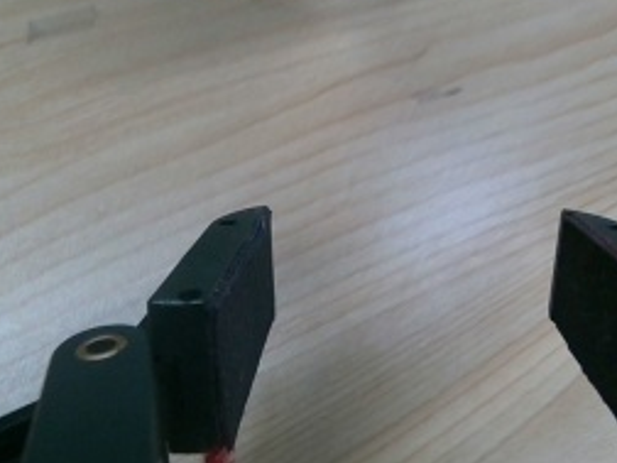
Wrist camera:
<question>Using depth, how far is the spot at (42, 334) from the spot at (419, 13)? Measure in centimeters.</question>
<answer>16.8</answer>
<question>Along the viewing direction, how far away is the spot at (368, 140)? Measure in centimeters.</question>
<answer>17.0</answer>
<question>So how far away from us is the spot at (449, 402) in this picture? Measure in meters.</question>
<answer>0.131</answer>
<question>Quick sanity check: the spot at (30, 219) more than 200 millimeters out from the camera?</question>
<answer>no</answer>
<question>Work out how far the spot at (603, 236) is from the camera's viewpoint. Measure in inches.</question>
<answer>3.3</answer>
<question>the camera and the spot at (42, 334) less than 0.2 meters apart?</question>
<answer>yes</answer>
